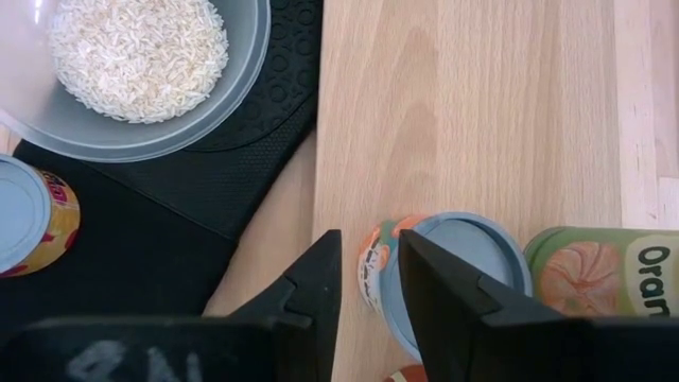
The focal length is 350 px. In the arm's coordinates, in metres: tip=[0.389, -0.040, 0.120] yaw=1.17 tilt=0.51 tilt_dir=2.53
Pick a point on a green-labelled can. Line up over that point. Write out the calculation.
Green-labelled can: pixel (605, 270)
Going straight down, the gripper lands at: (338, 244)
Error right in the picture: about 0.115 m
Error up in the picture: about -0.010 m
Picture right, in the arm's axes = (cos(yaw), sin(yaw)) = (cos(1.17), sin(1.17)) = (0.390, 0.921)
Picture up, in the arm's axes = (-sin(yaw), cos(yaw)) = (-0.921, 0.390)
Move = error right * picture right + error up * picture up = 0.115 * (0.390, 0.921) + (-0.010) * (-0.921, 0.390) = (0.054, 0.102) m
Goal = tip + move = (0.389, -0.040) + (0.054, 0.102) = (0.443, 0.062) m
Length of the move = sqrt(0.054^2 + 0.102^2) = 0.115 m
Already lined up (within 0.02 m)? 0.115 >= 0.02, so no
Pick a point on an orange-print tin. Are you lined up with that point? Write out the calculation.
Orange-print tin: pixel (38, 201)
Going straight down, the gripper lands at: (338, 244)
Error right in the picture: about -0.156 m
Error up in the picture: about 0.021 m
Picture right, in the arm's axes = (cos(yaw), sin(yaw)) = (cos(1.17), sin(1.17)) = (0.390, 0.921)
Picture up, in the arm's axes = (-sin(yaw), cos(yaw)) = (-0.921, 0.390)
Move = error right * picture right + error up * picture up = -0.156 * (0.390, 0.921) + 0.021 * (-0.921, 0.390) = (-0.080, -0.135) m
Goal = tip + move = (0.389, -0.040) + (-0.080, -0.135) = (0.309, -0.175) m
Length of the move = sqrt((-0.080)^2 + (-0.135)^2) = 0.157 m
Lined up (within 0.02 m)? 0.157 >= 0.02, so no
